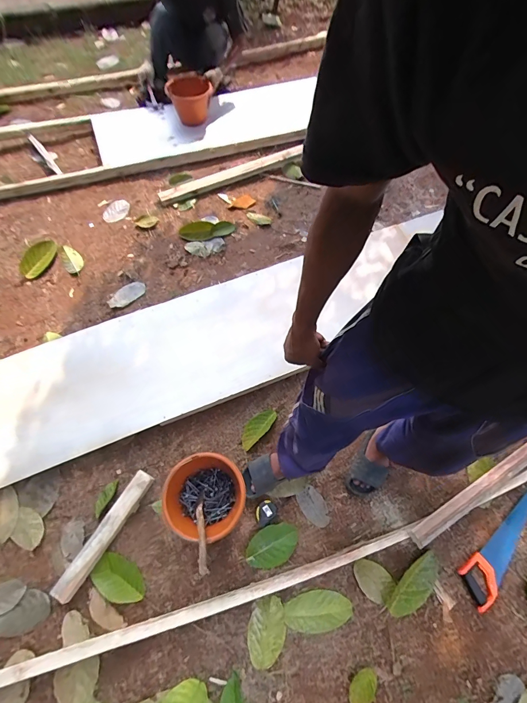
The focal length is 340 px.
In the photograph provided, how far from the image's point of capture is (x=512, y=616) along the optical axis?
3.543 feet

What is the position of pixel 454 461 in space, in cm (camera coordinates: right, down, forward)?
(42.6, 24.5, 76.3)

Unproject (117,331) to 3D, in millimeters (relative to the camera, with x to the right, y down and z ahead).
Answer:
(-592, -83, 1392)

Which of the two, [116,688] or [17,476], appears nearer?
[116,688]

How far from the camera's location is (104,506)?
1159 mm

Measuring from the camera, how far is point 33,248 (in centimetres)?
160.5

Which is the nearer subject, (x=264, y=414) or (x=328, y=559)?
(x=328, y=559)

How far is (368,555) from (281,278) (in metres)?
1.09

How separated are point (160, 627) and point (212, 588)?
172 millimetres

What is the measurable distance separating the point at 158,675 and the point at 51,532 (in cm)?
54.0

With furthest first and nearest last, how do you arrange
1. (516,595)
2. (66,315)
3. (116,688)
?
1. (66,315)
2. (516,595)
3. (116,688)

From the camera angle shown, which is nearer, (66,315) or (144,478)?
(144,478)

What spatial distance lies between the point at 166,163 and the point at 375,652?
235.3cm

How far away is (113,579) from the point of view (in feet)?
3.57

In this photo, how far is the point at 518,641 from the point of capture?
3.462 feet

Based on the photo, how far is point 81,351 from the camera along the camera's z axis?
52.53 inches

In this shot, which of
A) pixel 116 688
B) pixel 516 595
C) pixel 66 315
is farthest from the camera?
pixel 66 315

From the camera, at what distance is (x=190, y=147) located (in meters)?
2.01

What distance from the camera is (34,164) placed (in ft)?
6.17

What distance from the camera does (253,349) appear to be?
1.36m

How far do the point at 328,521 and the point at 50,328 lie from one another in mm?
1338

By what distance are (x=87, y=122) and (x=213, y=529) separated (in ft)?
7.75

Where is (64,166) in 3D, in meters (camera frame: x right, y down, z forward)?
(-1.146, -1.060, 1.967)
